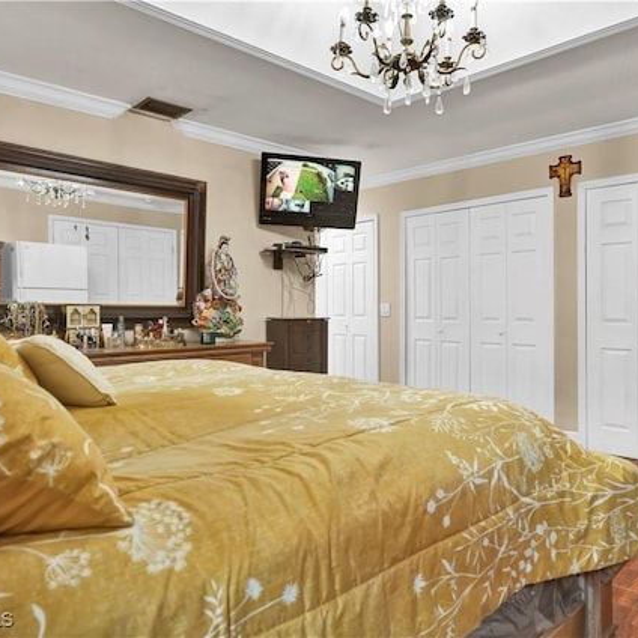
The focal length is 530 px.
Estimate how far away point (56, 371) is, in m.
1.431
